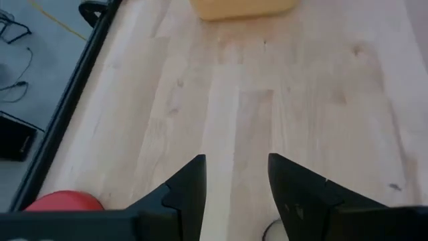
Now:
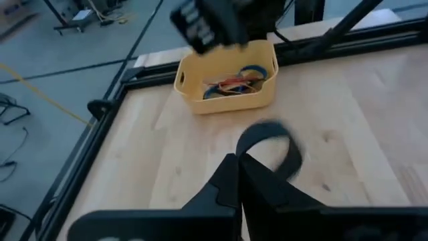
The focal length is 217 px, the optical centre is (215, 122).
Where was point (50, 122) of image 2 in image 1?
[53, 42]
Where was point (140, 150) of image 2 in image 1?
[139, 61]
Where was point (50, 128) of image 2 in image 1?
[54, 49]
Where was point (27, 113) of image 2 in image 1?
[28, 32]
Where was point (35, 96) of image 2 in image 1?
[32, 12]
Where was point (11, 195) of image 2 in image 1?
[28, 113]
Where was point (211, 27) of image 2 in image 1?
out of view
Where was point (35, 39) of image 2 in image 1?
out of view
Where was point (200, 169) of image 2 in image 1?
[204, 81]
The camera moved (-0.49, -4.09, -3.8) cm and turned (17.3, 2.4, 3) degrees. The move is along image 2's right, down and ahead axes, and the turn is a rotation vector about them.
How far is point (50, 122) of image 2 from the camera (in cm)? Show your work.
Same point in image 1: (53, 42)
Lens distortion: small
Without the rotation = (53, 42) rotated by (-17.3, -2.4, -3) degrees = (46, 118)
Disparity in x = 46 - 50 = -4 px, too small to triangulate
Estimated depth ≈ 212.2 cm
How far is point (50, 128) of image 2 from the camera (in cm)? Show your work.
Same point in image 1: (54, 49)
Lens distortion: small
Without the rotation = (54, 49) rotated by (-17.3, -2.4, -3) degrees = (46, 124)
Disparity in x = 46 - 50 = -4 px, too small to triangulate
Estimated depth ≈ 205.3 cm
